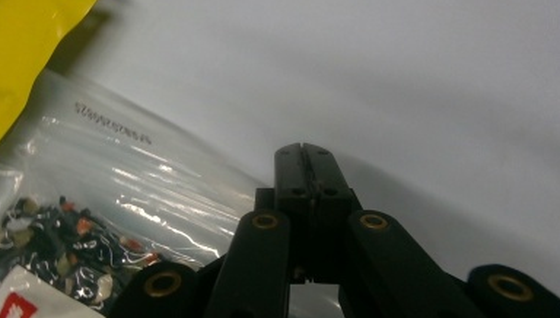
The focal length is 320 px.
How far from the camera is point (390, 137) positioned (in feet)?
0.416

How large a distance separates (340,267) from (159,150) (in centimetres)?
9.2

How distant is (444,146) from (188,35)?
0.126 m

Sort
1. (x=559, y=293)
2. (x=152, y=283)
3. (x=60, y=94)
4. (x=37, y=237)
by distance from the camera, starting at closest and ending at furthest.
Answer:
1. (x=152, y=283)
2. (x=559, y=293)
3. (x=37, y=237)
4. (x=60, y=94)

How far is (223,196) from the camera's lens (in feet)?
0.412

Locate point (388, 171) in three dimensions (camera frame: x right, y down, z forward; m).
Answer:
(0.041, 0.005, 0.123)

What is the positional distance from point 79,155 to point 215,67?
73 mm

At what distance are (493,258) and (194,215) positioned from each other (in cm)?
10.8

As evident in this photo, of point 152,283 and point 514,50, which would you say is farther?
point 514,50

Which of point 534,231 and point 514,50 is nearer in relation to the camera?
point 534,231

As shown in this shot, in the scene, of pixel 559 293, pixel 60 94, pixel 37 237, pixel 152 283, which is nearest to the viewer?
pixel 152 283

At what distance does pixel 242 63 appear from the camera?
0.479 feet

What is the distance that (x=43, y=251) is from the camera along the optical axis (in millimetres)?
123

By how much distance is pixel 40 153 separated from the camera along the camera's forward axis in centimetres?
14.1

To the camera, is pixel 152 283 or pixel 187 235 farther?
pixel 187 235

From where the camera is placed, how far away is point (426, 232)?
4.48 inches

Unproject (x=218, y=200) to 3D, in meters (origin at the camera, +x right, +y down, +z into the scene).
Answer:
(-0.025, 0.016, 0.125)

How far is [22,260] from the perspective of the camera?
0.405 ft

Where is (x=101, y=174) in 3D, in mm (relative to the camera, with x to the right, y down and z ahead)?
(-77, 7, 134)

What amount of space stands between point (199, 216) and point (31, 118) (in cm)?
9.9

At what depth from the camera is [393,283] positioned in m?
0.055

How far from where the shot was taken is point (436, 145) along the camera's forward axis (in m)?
0.124
